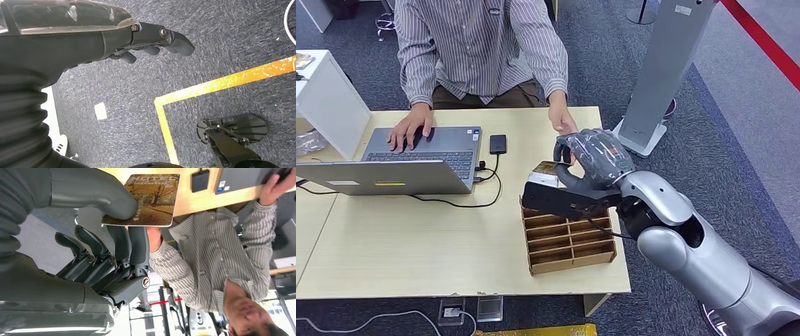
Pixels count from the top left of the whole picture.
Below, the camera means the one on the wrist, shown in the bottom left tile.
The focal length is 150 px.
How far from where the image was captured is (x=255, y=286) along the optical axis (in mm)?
551

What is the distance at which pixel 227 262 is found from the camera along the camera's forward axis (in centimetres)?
58.7

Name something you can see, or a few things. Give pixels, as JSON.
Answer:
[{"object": "card", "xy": [146, 199]}]

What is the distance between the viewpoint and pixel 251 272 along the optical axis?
0.565 meters
